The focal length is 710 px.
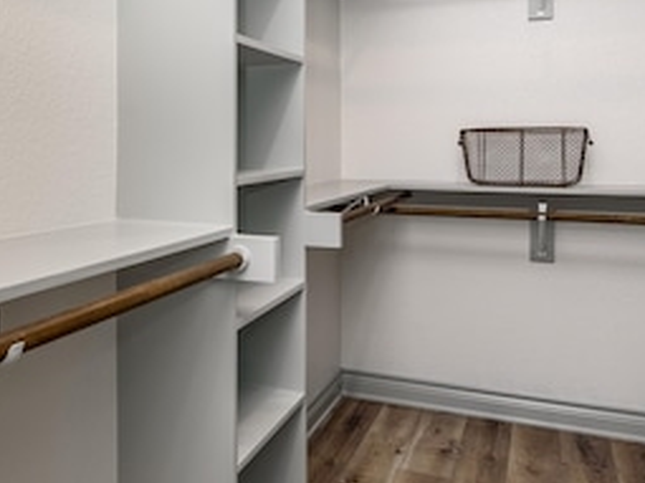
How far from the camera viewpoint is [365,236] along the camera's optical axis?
3.03 metres

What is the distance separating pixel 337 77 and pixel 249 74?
1145 millimetres

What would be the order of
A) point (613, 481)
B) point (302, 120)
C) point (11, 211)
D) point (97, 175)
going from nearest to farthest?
point (11, 211)
point (97, 175)
point (302, 120)
point (613, 481)

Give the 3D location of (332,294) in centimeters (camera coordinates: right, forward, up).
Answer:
(1, 293, -20)

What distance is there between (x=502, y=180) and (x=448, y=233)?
33 cm

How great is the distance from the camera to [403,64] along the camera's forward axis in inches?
113

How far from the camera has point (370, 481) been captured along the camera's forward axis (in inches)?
94.6

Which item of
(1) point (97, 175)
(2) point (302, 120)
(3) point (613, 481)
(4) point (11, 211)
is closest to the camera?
(4) point (11, 211)

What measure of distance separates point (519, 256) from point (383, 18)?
1.07m

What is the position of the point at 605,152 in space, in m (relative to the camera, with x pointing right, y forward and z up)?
(0.99, 2.78, 0.34)

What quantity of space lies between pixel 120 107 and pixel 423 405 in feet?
6.78

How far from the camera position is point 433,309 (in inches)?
119

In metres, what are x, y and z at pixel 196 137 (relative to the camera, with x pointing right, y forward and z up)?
(-0.25, 1.32, 0.20)

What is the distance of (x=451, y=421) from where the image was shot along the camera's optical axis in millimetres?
2950

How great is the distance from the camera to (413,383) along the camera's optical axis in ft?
10.0

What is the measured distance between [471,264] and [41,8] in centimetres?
218

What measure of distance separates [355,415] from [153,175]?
1811 millimetres

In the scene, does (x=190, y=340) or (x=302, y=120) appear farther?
(x=302, y=120)

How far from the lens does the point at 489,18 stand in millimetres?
2786

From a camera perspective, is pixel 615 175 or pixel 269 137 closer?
pixel 269 137

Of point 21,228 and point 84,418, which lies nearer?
point 21,228

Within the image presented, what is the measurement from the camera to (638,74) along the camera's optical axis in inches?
106

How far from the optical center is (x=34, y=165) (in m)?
1.14
